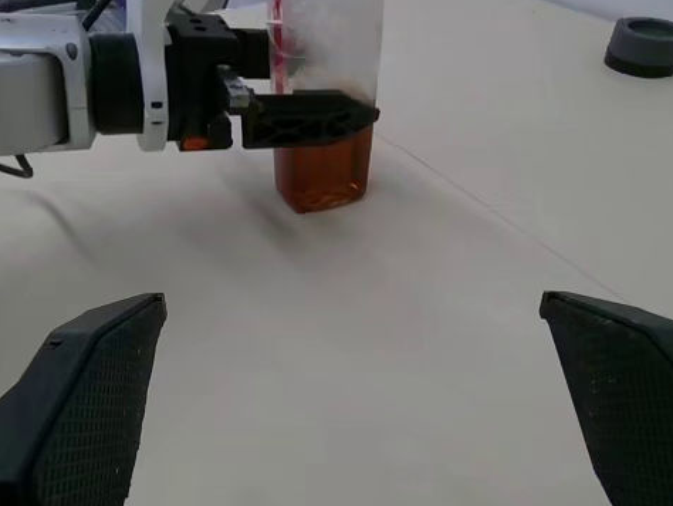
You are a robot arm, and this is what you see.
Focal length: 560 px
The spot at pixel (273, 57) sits 29cm from the camera.
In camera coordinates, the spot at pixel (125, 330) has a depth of 8cm.
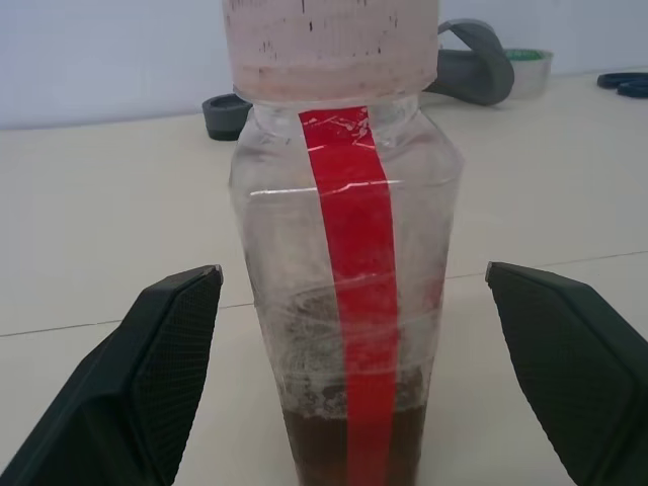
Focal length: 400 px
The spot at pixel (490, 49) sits 42cm from the camera.
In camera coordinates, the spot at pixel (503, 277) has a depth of 9cm.
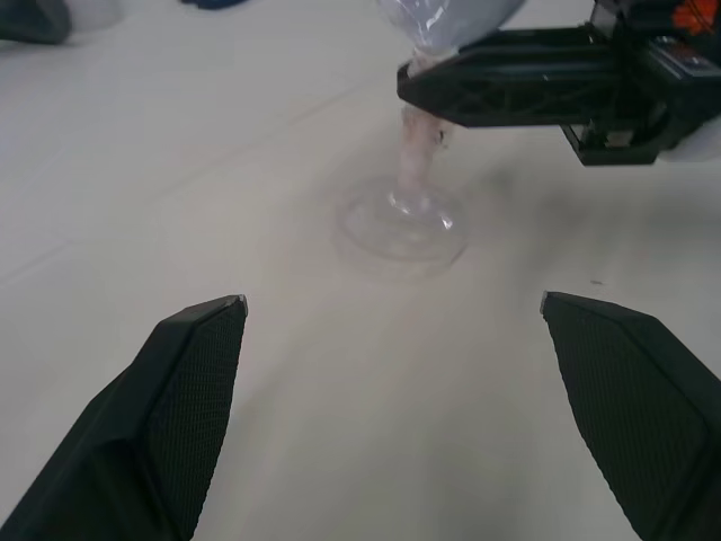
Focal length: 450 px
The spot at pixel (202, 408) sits 7cm from the camera.
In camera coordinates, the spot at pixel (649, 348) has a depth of 7cm.
